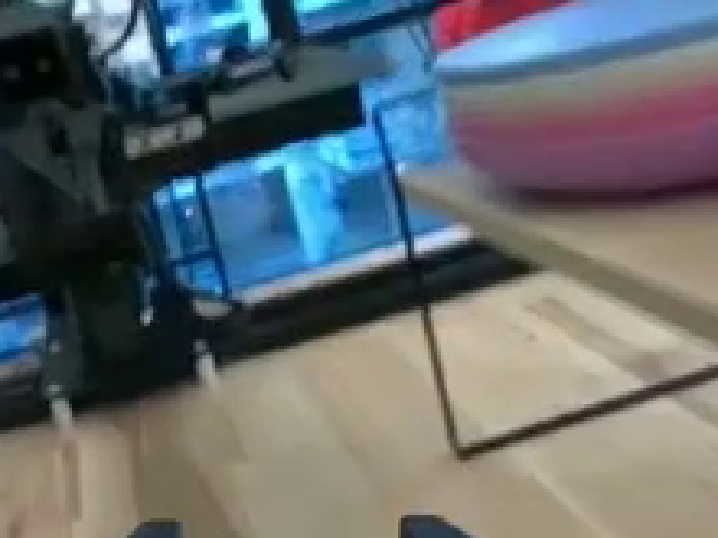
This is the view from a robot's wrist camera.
[request] Is the point at (373, 536) nearer the camera than the point at (520, 363) is? Reply YES or NO.
[reply] YES
[request] What's the z-distance of the point at (327, 128) from the camera? A rough figure will do. Reply in plain English.
[reply] About 1091 mm.
[request] Is the point at (693, 86) farther from the camera than the point at (249, 53)? Reply YES or NO.
[reply] NO
[request] The point at (693, 86) is how far from the point at (327, 128)? A rough figure will do. Reply in plain English.
[reply] The distance is about 752 mm.
[request] which of the point at (4, 412) and the point at (631, 125) does the camera see from farther away
Reply in plain English.
[reply] It's the point at (4, 412).
[request] how far away is the point at (249, 53) from the point at (631, 125)
A rough figure will do. Reply in plain English.
[reply] Close to 887 mm.
